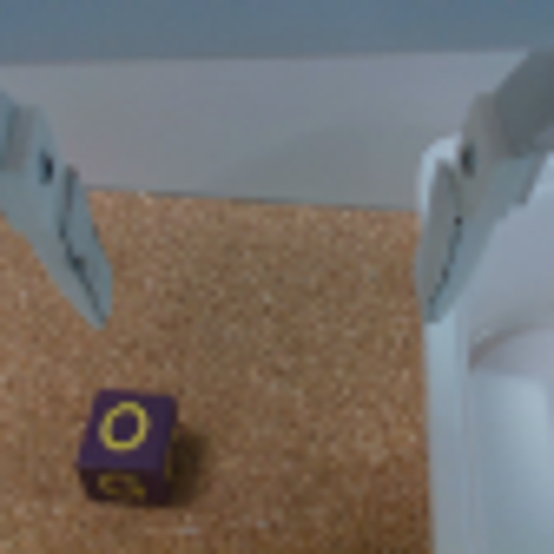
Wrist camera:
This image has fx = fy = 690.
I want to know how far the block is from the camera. Roughly 28.7 cm
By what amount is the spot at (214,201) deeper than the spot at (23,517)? Roughly 12.1 cm
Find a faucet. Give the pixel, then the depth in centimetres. I don't see the faucet anywhere in the frame.
